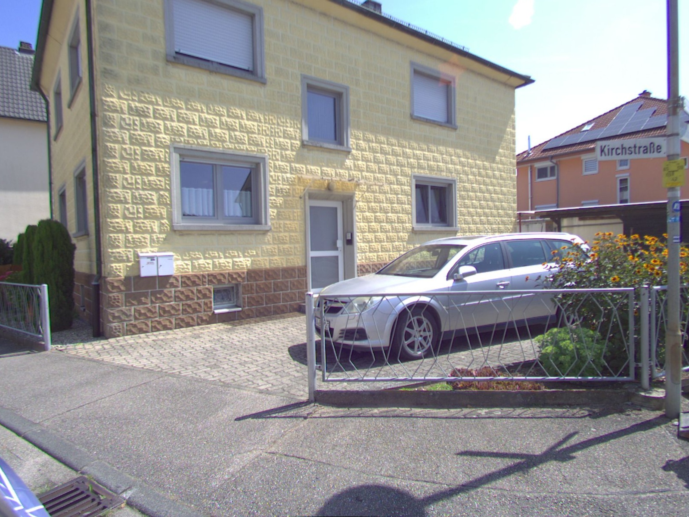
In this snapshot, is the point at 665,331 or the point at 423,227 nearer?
the point at 665,331

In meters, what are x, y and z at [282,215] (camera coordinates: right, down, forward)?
(-1.28, -0.86, 8.80)

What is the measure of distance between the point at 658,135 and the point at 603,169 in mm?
27151

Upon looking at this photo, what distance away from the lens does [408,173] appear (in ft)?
36.6

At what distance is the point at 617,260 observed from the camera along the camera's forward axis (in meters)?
4.28

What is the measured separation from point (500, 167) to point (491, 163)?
526 mm

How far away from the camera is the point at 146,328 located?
717 cm

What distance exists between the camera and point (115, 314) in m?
6.87

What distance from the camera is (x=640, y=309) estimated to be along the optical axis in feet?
13.5

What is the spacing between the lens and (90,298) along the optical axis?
7998 mm

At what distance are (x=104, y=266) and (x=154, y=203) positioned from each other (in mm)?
1283

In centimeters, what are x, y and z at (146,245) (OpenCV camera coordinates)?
(-334, -21, 720)

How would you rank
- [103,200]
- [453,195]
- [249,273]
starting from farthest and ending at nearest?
[453,195] → [249,273] → [103,200]

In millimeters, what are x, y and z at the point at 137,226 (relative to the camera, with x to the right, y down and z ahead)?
(-3438, -513, 7103)

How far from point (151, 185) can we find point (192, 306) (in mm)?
2141

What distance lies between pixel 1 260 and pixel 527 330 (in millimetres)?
14315

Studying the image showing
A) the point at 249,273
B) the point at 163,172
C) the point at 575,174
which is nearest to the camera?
the point at 163,172

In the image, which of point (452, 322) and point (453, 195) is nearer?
point (452, 322)

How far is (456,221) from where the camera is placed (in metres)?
12.4

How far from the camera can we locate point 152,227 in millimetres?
7240

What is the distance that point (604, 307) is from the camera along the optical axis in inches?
175

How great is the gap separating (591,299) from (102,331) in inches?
281

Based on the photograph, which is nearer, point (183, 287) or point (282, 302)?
point (183, 287)
